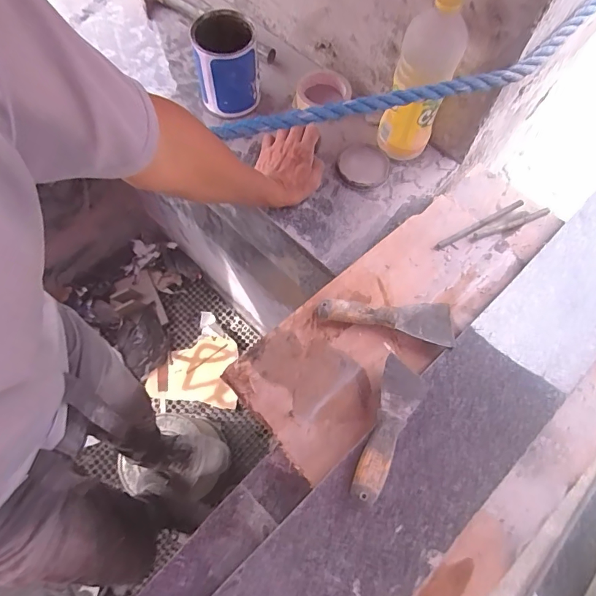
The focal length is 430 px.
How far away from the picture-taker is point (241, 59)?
65.8cm

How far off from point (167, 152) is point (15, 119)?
0.145 metres

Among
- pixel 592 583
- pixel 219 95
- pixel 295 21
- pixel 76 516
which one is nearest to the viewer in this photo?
pixel 76 516

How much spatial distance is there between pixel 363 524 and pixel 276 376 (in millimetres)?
197

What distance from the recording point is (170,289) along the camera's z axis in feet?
6.055

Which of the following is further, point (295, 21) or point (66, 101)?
point (295, 21)

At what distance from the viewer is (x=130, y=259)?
1858mm

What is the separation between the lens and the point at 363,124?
0.753 meters

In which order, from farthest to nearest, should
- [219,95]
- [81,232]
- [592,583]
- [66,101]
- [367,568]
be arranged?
[81,232] → [592,583] → [219,95] → [367,568] → [66,101]

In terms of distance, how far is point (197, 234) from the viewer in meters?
1.454

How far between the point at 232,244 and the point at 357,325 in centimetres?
74.7

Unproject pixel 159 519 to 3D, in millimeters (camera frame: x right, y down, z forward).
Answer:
(-290, 461, 891)

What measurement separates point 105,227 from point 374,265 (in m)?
1.373

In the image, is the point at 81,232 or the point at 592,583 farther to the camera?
the point at 81,232

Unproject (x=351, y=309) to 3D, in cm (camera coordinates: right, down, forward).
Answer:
(7.1, 1.5, 57.0)

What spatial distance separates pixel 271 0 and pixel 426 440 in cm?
79.2

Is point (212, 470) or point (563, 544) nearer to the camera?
point (563, 544)

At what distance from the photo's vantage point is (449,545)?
0.466 m

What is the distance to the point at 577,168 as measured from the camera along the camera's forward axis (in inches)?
55.04

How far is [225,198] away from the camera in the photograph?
1.735ft

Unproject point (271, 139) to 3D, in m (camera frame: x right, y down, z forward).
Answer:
(-0.043, -0.259, 0.697)

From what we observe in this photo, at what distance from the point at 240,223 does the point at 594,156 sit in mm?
1398

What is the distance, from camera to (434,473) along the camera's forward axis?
1.630 feet
